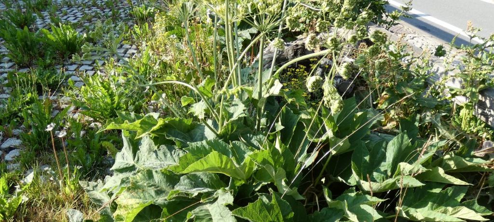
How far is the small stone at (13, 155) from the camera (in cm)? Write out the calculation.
Endpoints: (5, 160), (19, 149)
Real span ≈ 14.9 cm
Span in the image = √((19 - 5)² + (160 - 149)²) = 18 px
Focal length ≈ 380 px
Depth = focal length × real span / span in the image = 380 × 14.9 / 18 = 314.6 cm
